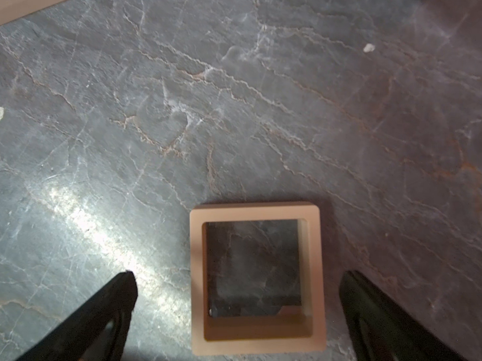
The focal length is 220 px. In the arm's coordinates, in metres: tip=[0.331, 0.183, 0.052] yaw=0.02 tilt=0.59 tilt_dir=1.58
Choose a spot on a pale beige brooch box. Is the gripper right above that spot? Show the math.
Pale beige brooch box: at (256, 278)
Where the gripper would land: (235, 256)
Offset right in the picture ≈ 0.013 m
Offset up in the picture ≈ -0.012 m
Picture right, in the arm's axes = (cos(yaw), sin(yaw)) = (cos(0.02), sin(0.02)) = (1.000, 0.020)
Picture up, in the arm's axes = (-sin(yaw), cos(yaw)) = (-0.020, 1.000)
Move = offset right × picture right + offset up × picture up = 0.013 × (1.000, 0.020) + (-0.012) × (-0.020, 1.000) = (0.013, -0.012) m
Goal = tip + move = (0.331, 0.183) + (0.013, -0.012) = (0.344, 0.171) m
Distance to move = √(0.013² + (-0.012)²) = 0.018 m
Lined up (within 0.02 m)? 0.018 < 0.02, so yes
